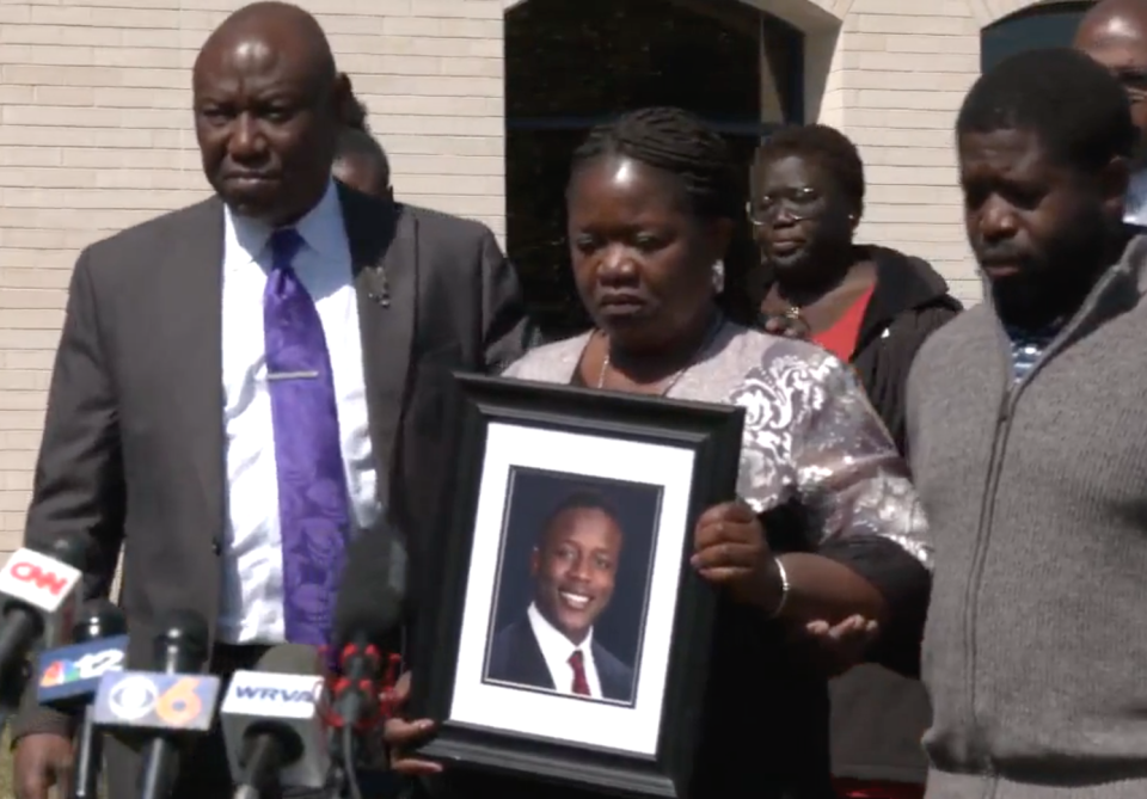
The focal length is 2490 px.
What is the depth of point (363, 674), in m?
3.42
